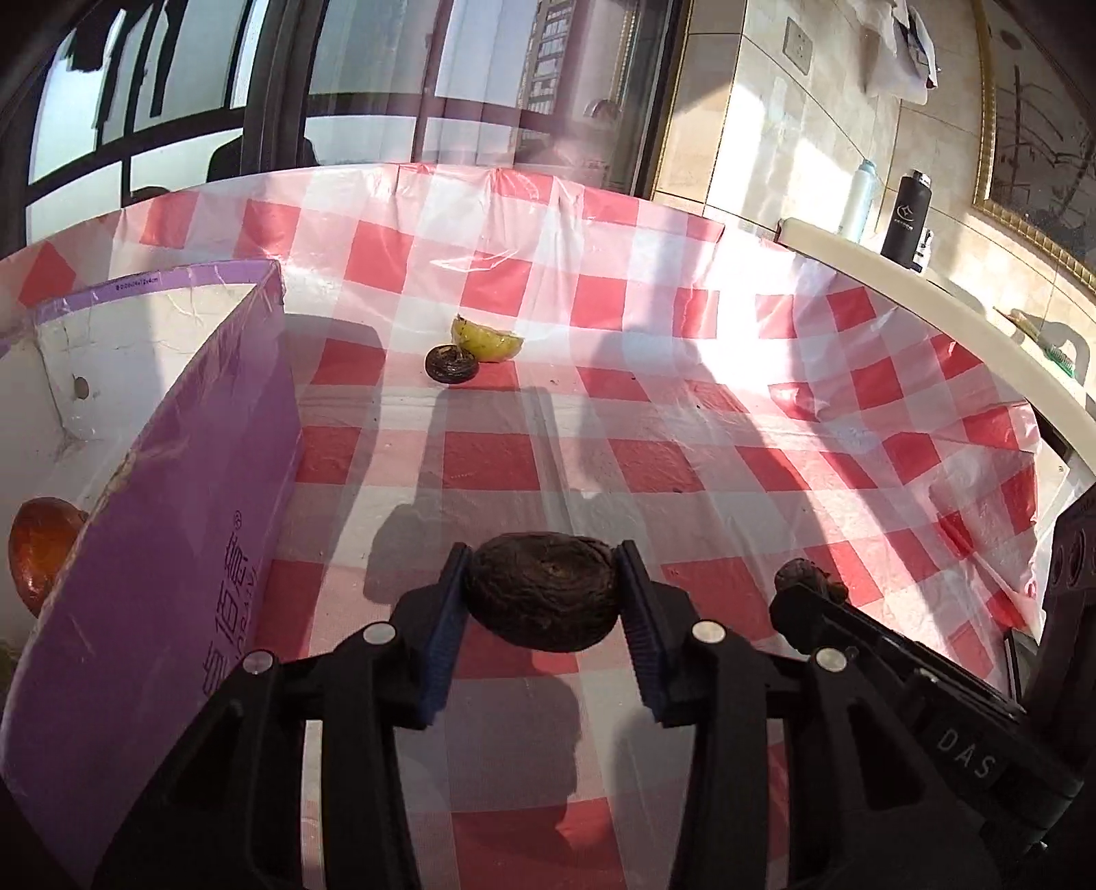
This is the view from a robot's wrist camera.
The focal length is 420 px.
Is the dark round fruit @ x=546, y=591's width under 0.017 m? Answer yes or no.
No.
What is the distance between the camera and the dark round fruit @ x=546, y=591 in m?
0.09 m.
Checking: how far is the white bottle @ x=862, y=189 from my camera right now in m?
0.48 m.
